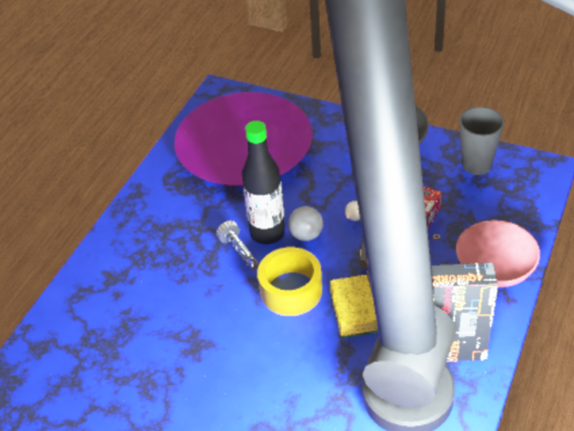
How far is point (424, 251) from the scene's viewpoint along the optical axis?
1.111m

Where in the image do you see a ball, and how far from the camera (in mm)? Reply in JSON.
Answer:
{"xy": [305, 222], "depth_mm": 1533}

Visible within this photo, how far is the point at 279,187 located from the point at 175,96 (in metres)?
1.418

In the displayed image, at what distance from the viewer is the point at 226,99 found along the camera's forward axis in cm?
180.7

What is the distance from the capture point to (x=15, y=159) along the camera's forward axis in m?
2.702

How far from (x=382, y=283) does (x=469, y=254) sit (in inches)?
16.56

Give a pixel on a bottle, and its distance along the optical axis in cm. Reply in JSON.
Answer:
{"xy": [261, 189], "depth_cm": 147.9}

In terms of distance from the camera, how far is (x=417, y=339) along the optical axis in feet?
3.936

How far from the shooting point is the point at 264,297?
57.82 inches

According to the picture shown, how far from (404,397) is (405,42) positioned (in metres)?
0.539

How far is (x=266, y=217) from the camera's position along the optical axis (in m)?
1.526

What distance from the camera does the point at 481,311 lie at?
1.304m

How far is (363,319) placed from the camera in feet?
4.646

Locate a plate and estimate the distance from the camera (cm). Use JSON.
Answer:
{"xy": [224, 140], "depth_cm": 175.1}

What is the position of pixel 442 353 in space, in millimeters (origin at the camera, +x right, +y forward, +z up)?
(204, 1246, -181)

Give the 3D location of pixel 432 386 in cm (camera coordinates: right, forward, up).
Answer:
(18.7, 121.7, -22.0)

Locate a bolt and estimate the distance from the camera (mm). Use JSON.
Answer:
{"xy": [232, 237], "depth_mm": 1555}
